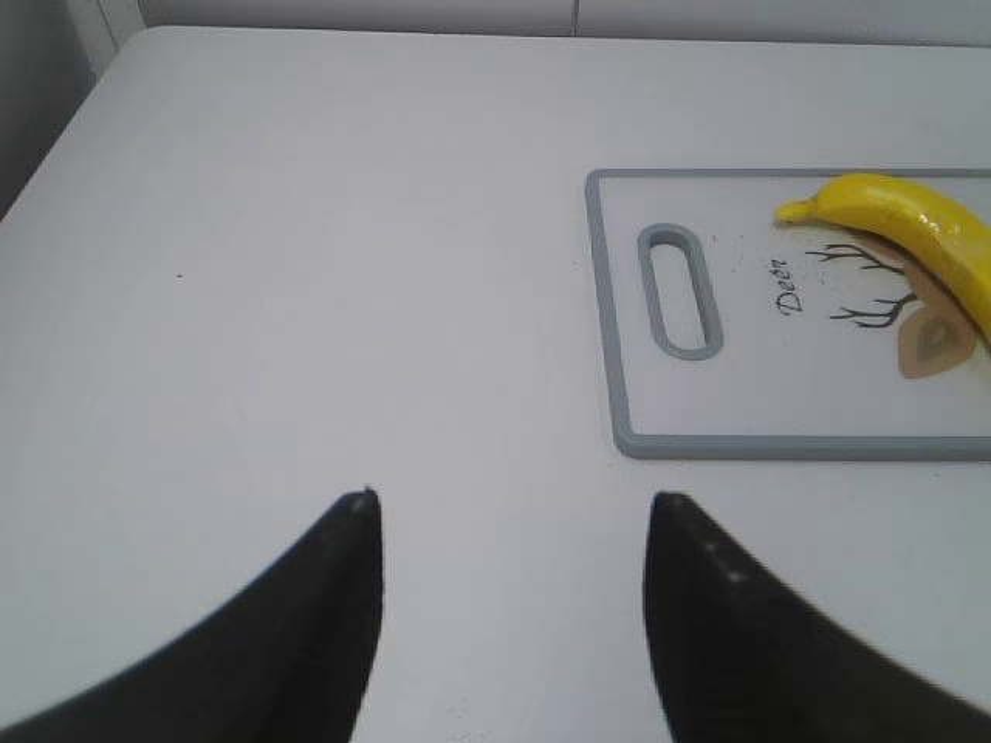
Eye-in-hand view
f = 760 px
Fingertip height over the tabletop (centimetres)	22.5
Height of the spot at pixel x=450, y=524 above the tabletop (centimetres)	0.0
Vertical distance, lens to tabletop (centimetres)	33.8
